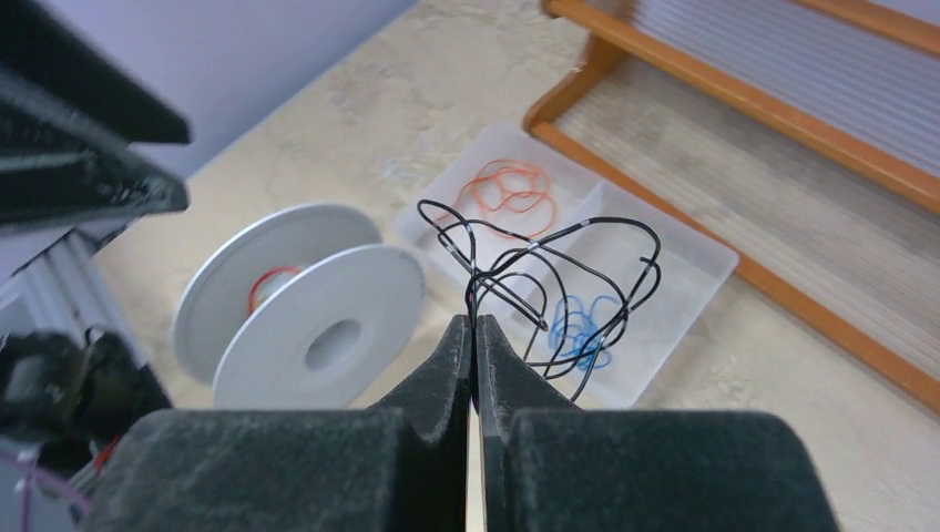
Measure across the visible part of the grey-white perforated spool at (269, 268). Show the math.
True size ≈ 16.6 cm
Edges: (175, 347), (346, 206)
Size in pixels = sqrt((346 - 175)^2 + (347 - 206)^2) = 222 px
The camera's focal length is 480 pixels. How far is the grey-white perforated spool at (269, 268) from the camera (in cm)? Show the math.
Distance = focal length * true size / size in pixels = 480 * 16.6 / 222 = 35.9 cm
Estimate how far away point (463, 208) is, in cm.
55.3
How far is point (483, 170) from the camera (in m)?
0.566
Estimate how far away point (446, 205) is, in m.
0.542
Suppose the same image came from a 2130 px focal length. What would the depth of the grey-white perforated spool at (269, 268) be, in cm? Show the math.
Distance = focal length * true size / size in pixels = 2130 * 16.6 / 222 = 159.3 cm
